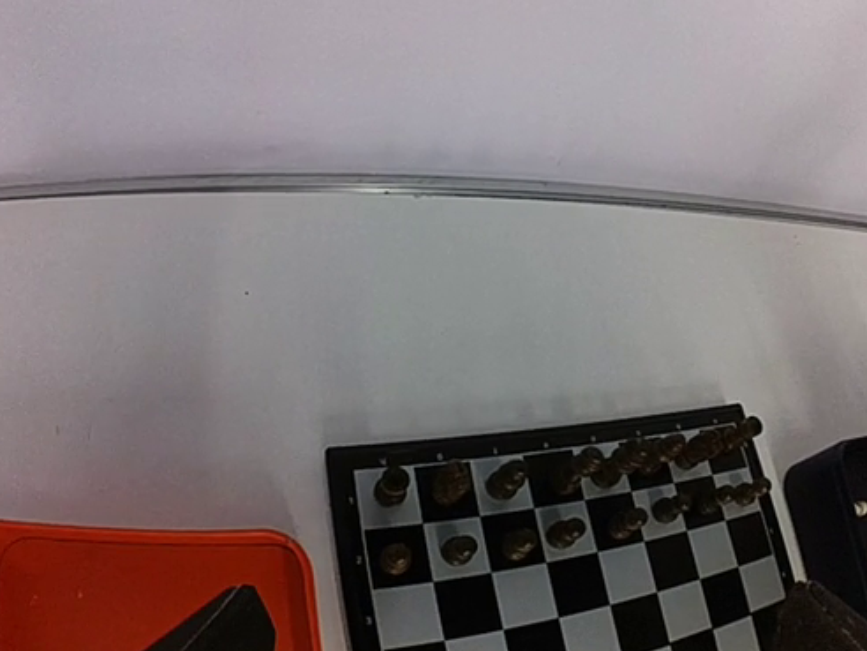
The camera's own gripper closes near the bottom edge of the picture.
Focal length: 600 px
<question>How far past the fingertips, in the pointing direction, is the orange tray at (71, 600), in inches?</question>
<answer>About 3 in</answer>
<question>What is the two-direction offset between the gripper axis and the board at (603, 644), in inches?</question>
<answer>2 in right, 8 in down</answer>
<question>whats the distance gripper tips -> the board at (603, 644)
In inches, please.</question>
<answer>About 10 in</answer>
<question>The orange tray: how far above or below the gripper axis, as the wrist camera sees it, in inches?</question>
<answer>6 in down</answer>
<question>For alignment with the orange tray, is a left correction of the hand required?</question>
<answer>Yep</answer>
